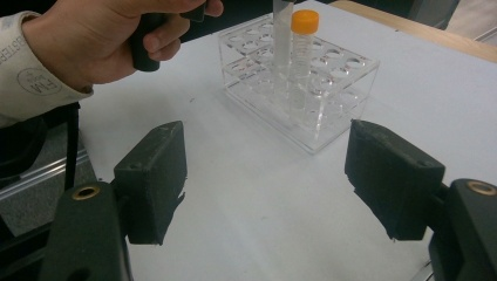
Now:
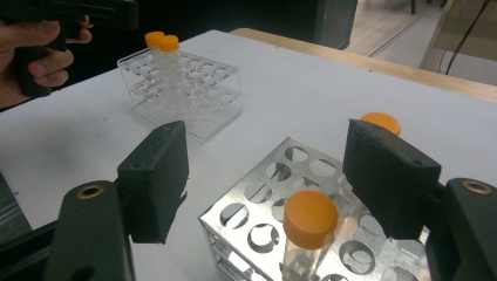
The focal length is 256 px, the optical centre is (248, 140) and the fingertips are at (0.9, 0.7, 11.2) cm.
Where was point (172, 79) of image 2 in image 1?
[292, 68]
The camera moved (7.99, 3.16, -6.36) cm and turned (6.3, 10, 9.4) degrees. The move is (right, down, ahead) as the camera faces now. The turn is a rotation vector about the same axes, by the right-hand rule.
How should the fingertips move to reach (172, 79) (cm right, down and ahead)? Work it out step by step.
Same point in image 1: (292, 68)
Lens distortion: small
Without the rotation = (292, 68) rotated by (-6.3, -10, -9.4) degrees = (237, 96)
Shift in x = 237 - 172 = 65 px
Pixels from centre = 237 - 248 = -11 px
Depth = (focal length * move right - pixels from centre * move ahead) / shift = (256 * 7.99 - (-11) * (-6.36)) / 65 = (2045.44 - 69.96) / 65 = 1975.48 / 65 = 30.4 cm
Right of the camera = (x - centre x) * depth / focal length = (172 - 248) * 30.4 / 256 = -9.0 cm
Down from the camera = (y - centre y) * depth / focal length = (79 - 140) * 30.4 / 256 = -7.2 cm
From the fingertips = (right, down, depth) - fingertips = (-9.0, -7.2, 30.4) - (0.9, 0.7, 11.2) = (-9.9, -7.9, 19.2) cm
Between the fingers? no
